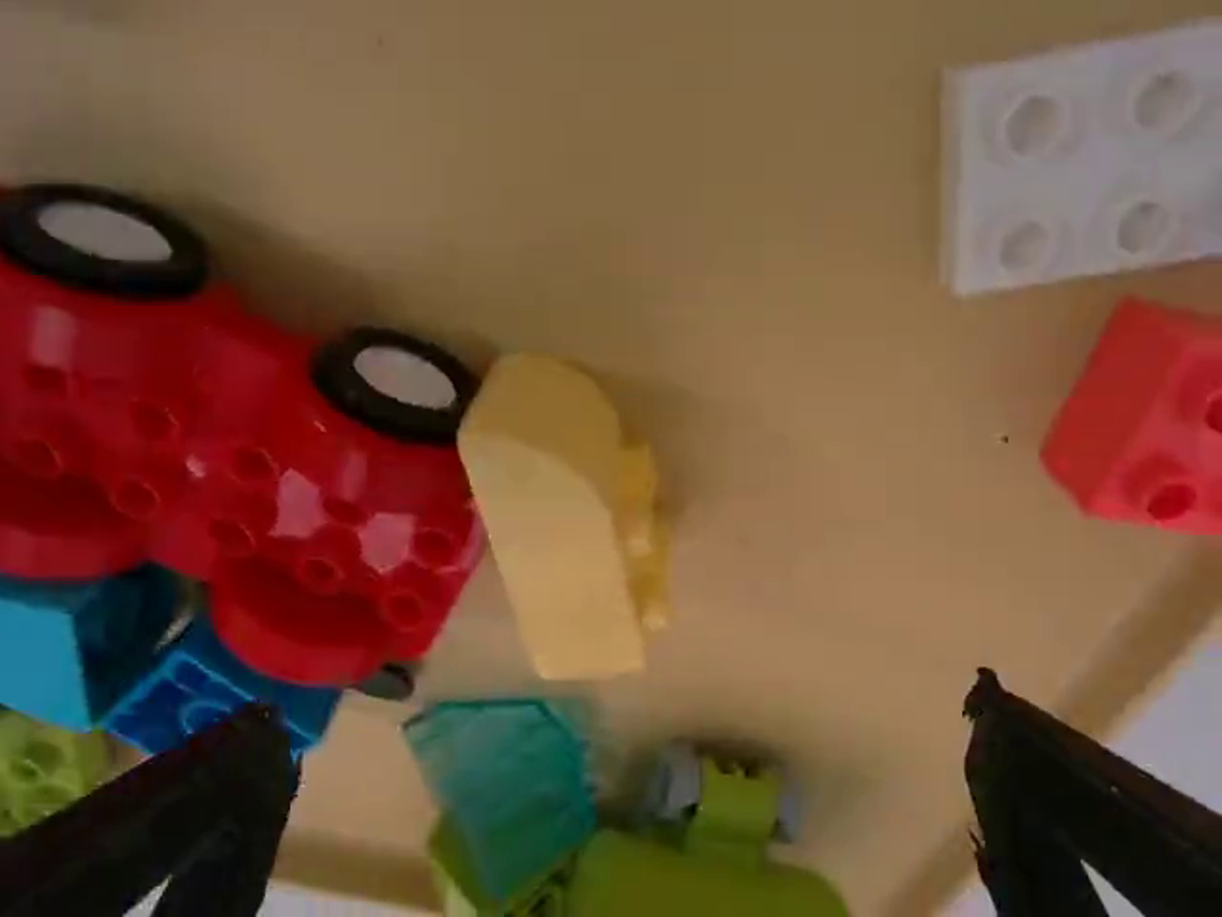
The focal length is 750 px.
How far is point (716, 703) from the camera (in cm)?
17.6
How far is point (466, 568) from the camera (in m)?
0.129
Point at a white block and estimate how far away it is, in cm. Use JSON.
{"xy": [1087, 153], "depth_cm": 10.8}
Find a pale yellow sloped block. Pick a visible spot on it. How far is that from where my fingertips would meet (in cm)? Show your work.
Where the fingertips would meet: at (631, 736), depth: about 9.5 cm
Pale yellow sloped block: at (554, 526), depth: about 11.5 cm
Forward = object depth - fingertip depth = 11.5 - 9.5 = 2.0 cm
Right of the fingertips: about -1.2 cm
Down from the fingertips: about -2.5 cm
Straight-line distance = sqrt(forward^2 + right^2 + down^2) = sqrt(2.0^2 + (-1.2)^2 + (-2.5)^2) = 3.4 cm
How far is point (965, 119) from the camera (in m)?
0.108
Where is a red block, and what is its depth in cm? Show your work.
Location: (1148, 419)
Edges: (1131, 300), (1131, 522)
Size in the image = 522 - 300 = 222 px
Actual size: about 3.7 cm
Distance = focal length * actual size / size in the image = 750 * 3.7 / 222 = 12.5 cm
